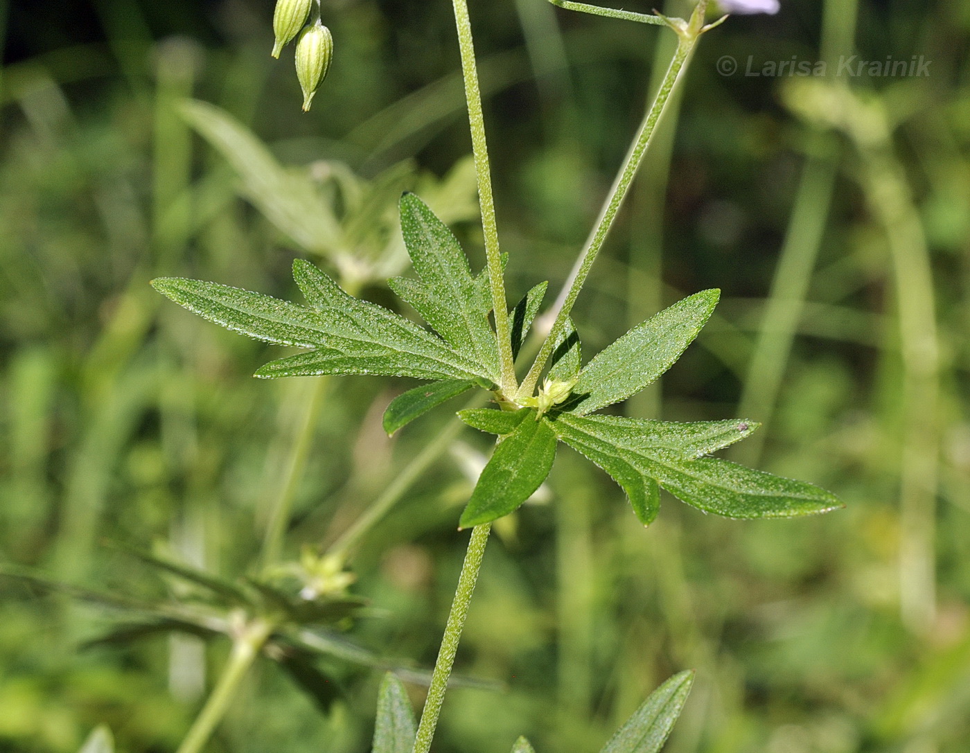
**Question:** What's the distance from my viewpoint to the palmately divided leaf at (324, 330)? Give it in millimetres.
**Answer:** Approx. 146 mm.

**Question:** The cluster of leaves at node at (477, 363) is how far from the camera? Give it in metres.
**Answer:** Approx. 0.150 m.

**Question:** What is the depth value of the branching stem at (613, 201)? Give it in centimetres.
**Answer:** Approx. 13.8 cm.

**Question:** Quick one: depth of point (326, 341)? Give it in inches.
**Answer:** Approx. 5.7 in.

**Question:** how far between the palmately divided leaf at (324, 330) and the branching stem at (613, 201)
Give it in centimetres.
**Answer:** Approx. 3.3 cm.

